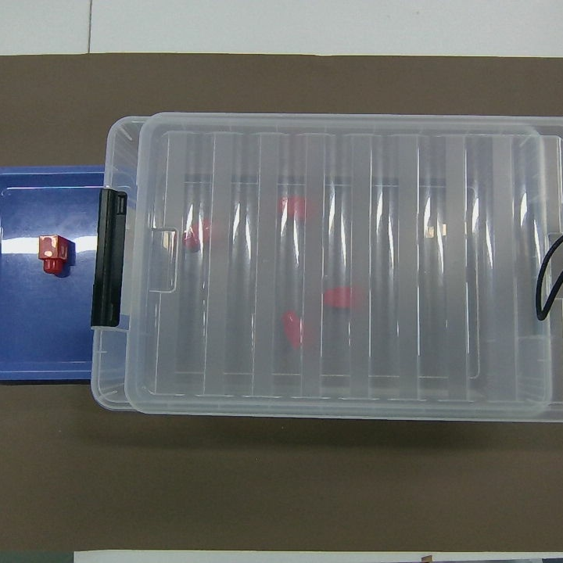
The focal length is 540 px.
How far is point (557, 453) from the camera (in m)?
0.820
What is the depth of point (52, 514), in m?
0.811
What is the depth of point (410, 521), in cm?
81.5
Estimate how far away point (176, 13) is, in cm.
91.7
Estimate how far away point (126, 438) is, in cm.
83.4
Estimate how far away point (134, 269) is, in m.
0.684
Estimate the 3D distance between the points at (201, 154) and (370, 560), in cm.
64.3
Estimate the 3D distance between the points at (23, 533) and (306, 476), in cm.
43.8
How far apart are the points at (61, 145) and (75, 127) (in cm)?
3.9
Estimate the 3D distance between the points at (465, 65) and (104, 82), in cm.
60.2
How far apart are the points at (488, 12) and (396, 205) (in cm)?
46.3
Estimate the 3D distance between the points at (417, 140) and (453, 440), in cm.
46.0
